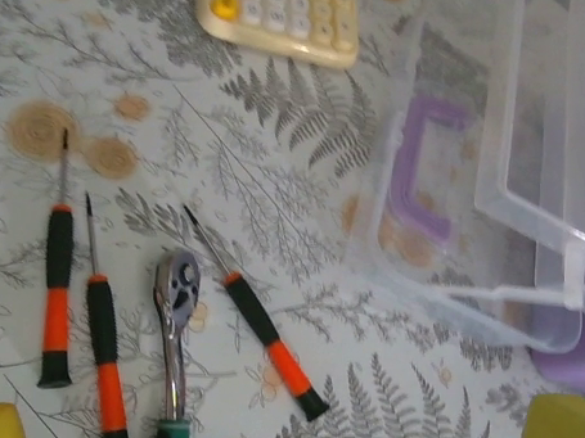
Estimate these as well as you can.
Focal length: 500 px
**Question:** Reading the image from its left edge, does the ratchet wrench at (172, 382) come later than the purple handle at (406, 167)?
A) no
B) yes
**Answer:** A)

**Question:** Would a gripper moving from the purple handle at (406, 167) to the ratchet wrench at (172, 382) need to go rightward in the frame?
A) yes
B) no
**Answer:** B)

**Question:** If the image is covered over from the top downward, is the ratchet wrench at (172, 382) hidden before the purple handle at (406, 167)?
A) no
B) yes
**Answer:** A)

